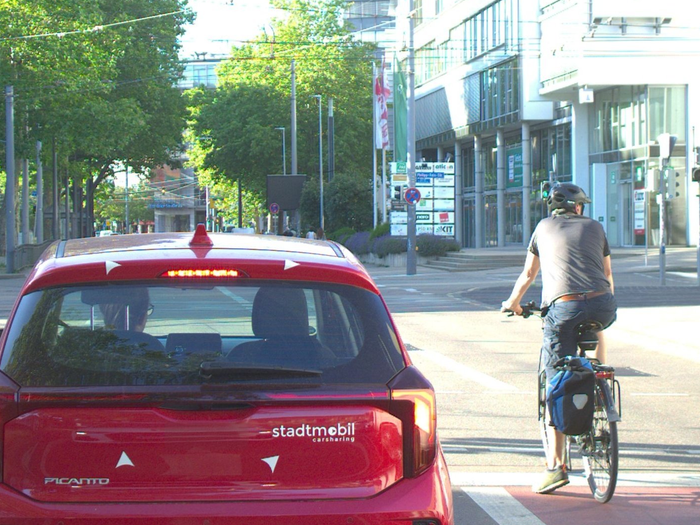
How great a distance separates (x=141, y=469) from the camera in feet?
16.6

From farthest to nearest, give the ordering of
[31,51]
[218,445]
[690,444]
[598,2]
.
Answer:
1. [598,2]
2. [31,51]
3. [690,444]
4. [218,445]

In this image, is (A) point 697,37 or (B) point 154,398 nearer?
(B) point 154,398

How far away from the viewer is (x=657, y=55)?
6696 centimetres

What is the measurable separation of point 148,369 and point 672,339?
714 inches

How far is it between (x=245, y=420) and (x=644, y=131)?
215ft

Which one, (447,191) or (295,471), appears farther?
(447,191)

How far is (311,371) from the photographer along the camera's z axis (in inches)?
206

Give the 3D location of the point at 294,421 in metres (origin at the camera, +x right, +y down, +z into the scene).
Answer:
(-0.16, 0.47, 5.09)

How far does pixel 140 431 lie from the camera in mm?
5066

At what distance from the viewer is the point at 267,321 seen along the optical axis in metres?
5.42

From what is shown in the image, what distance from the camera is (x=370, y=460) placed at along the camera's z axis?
5.13 metres

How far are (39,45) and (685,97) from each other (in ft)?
82.9

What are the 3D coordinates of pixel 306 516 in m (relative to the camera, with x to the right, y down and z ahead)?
(-0.13, 0.76, 5.13)

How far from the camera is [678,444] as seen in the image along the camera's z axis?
12368 millimetres

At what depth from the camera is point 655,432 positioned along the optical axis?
43.2 feet

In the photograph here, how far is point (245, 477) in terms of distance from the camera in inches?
200

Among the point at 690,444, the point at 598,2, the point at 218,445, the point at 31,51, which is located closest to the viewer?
the point at 218,445

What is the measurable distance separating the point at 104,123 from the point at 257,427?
2378 inches

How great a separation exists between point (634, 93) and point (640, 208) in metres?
4.72

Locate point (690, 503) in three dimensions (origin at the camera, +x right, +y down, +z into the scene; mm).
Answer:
(1924, 1355, 9735)

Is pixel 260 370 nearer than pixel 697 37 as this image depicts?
Yes

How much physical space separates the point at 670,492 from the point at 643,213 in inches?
2406
